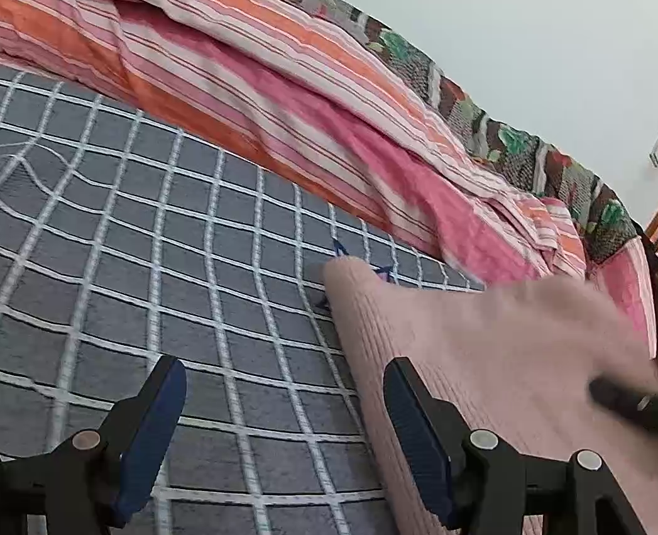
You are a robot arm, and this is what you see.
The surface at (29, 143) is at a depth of 8.8 inches.
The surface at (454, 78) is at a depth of 24.5 inches.
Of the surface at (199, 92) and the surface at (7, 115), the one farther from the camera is the surface at (199, 92).
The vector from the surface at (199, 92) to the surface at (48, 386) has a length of 13.1 inches.
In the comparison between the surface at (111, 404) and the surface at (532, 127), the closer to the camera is the surface at (111, 404).
